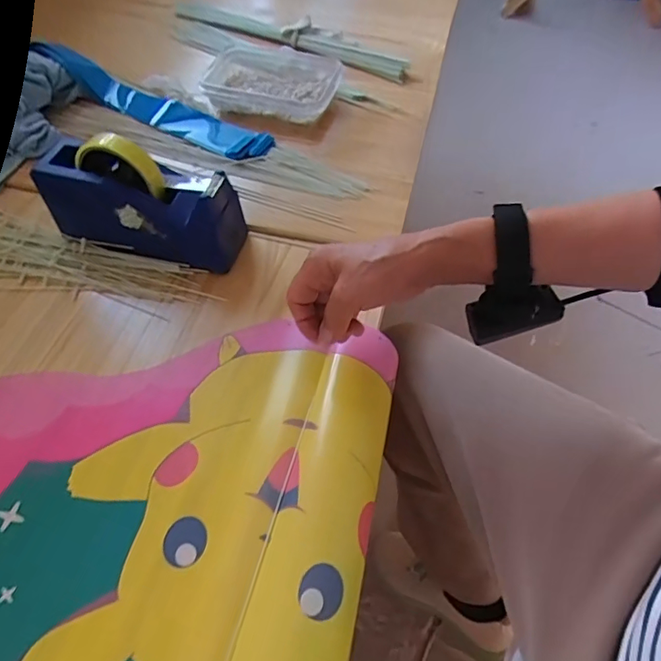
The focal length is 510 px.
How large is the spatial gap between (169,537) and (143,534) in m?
0.021

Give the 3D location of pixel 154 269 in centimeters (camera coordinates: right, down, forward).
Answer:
(-19.1, -6.6, 55.4)

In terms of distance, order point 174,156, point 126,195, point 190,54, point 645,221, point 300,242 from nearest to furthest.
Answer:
point 645,221, point 126,195, point 300,242, point 174,156, point 190,54

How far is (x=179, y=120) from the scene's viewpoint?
2.266ft

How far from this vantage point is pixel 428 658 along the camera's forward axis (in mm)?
785

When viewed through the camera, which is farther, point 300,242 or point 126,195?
point 300,242

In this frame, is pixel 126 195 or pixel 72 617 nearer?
pixel 72 617

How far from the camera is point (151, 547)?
1.319ft

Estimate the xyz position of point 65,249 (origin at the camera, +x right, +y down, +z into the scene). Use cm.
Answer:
(-29.4, -9.0, 56.6)

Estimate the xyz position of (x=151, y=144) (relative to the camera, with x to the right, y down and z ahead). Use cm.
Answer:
(-24.1, -25.1, 68.8)

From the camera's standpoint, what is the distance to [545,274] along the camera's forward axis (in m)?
0.377

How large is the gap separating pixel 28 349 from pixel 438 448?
41.4cm

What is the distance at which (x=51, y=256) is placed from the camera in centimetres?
55.9

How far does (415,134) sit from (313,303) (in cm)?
39.0

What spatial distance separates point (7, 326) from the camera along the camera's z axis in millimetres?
523

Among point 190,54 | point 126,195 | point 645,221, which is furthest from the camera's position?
point 190,54

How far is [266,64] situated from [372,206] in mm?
317

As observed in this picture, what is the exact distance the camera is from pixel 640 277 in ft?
1.202

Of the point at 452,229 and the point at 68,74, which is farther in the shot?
the point at 68,74

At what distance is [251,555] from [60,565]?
14.9cm

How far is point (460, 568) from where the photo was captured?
698 millimetres

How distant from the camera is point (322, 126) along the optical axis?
2.328 ft

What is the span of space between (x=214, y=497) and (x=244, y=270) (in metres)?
0.247
